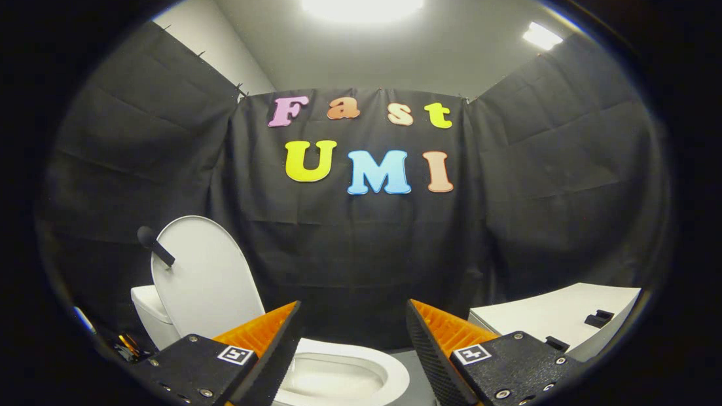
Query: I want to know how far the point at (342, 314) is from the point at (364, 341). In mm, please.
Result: 262 mm
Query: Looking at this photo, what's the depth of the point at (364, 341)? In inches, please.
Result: 40.5 in
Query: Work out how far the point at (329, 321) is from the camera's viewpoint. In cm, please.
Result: 103.8 cm
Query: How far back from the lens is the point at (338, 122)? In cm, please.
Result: 130.9 cm
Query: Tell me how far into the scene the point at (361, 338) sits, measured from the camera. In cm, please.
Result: 103.1 cm
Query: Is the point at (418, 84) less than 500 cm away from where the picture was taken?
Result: yes
